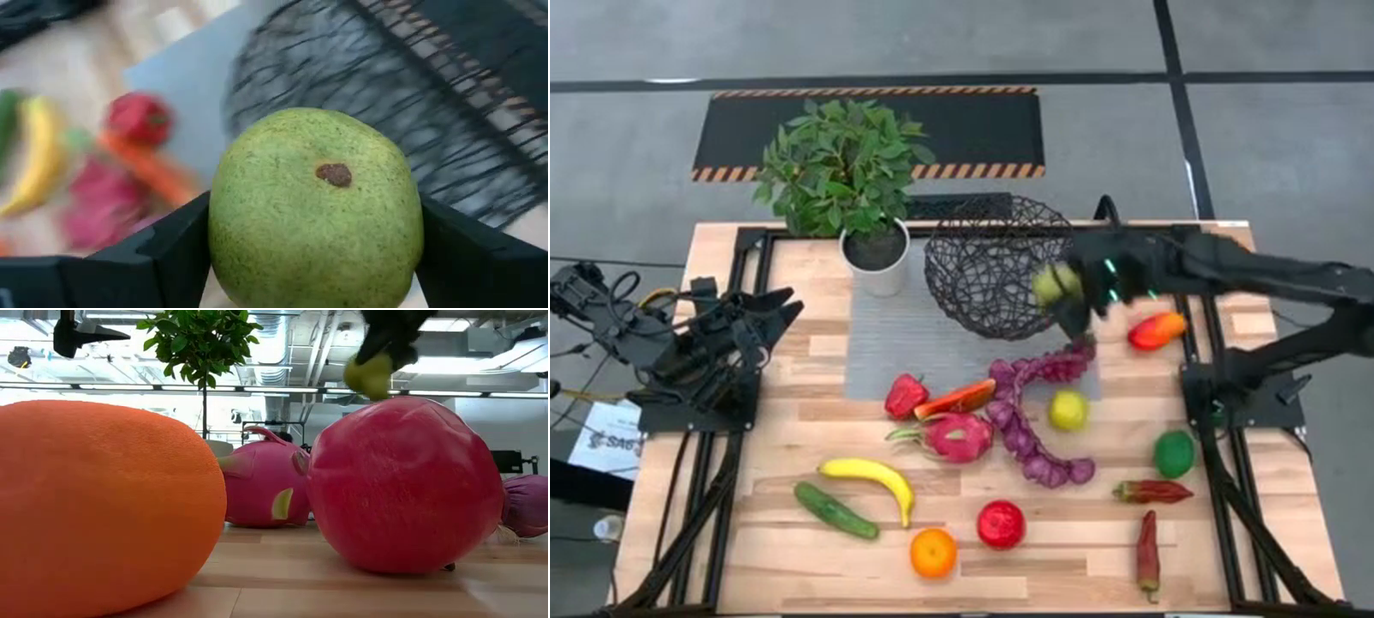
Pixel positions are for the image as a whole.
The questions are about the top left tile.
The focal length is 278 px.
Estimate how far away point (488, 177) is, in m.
0.332
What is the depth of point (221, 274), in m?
0.085
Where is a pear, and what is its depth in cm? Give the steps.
Location: (334, 174)
Edge pixels: (210, 207), (420, 207)
Apparent size = 420 - 210 = 210 px
Actual size ~ 6.4 cm
Distance from the camera = focal length * actual size / apparent size = 278 * 6.4 / 210 = 8.5 cm
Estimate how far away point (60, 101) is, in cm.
47.6
